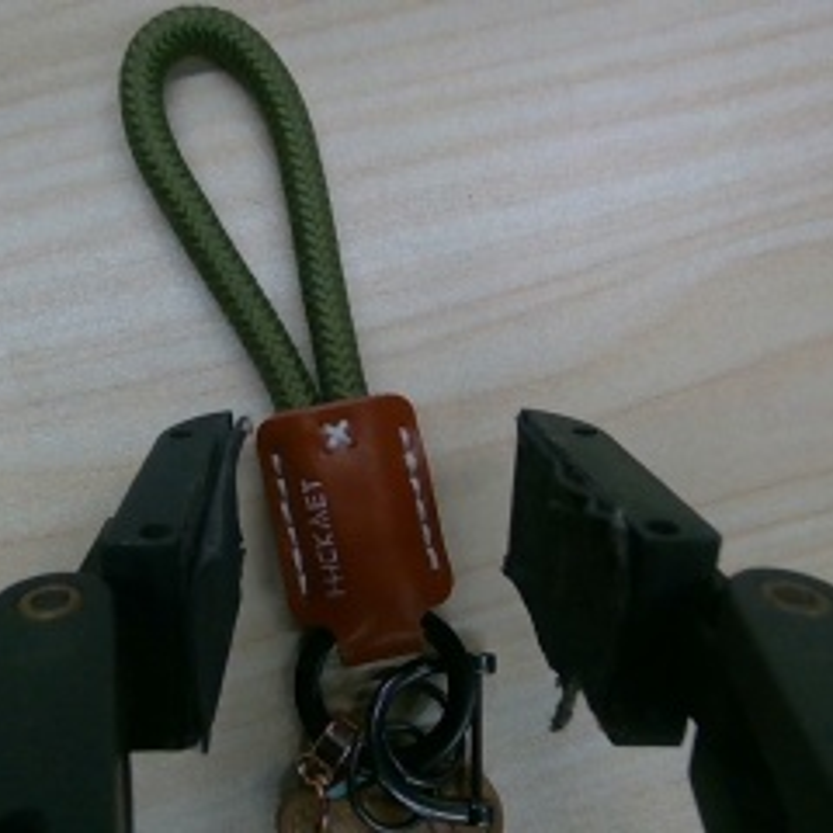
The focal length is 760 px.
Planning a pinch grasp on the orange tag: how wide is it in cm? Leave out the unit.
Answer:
2.4
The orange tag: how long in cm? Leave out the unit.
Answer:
3.8
